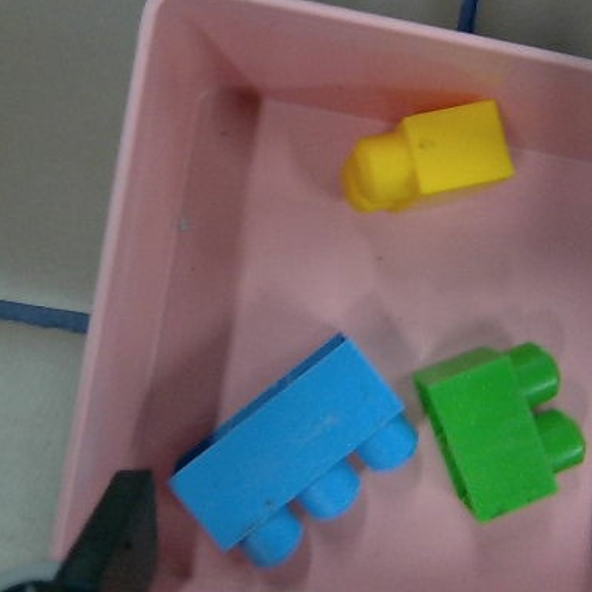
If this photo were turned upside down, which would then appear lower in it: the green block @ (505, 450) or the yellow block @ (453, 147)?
the yellow block
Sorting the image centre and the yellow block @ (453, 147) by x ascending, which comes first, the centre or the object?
the centre
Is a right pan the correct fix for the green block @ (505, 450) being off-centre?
yes
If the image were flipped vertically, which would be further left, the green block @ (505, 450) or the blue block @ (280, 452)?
the blue block
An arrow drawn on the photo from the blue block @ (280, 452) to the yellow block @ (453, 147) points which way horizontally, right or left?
right
